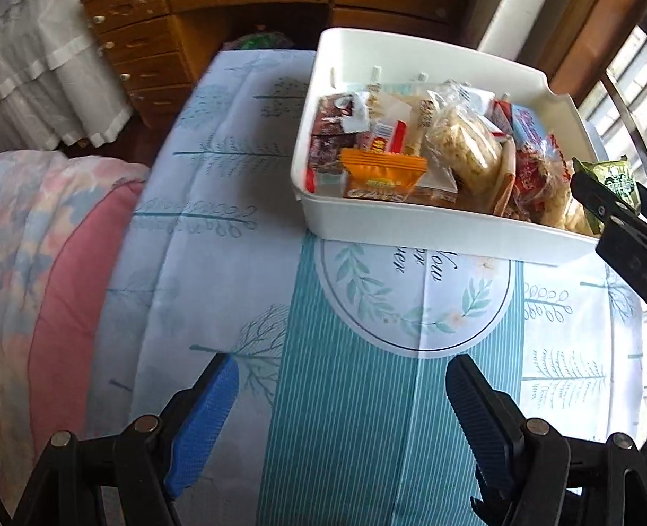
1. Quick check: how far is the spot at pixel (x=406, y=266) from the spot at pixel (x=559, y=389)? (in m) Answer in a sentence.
They're about 0.212 m apart.
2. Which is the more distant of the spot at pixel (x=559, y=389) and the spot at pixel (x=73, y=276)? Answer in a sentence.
It would be the spot at pixel (x=73, y=276).
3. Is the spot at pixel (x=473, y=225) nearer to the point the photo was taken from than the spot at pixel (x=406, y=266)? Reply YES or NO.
YES
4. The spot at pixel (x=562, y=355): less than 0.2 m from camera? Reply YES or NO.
NO
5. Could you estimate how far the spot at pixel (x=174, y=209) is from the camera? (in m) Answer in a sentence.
It's about 0.325 m away.
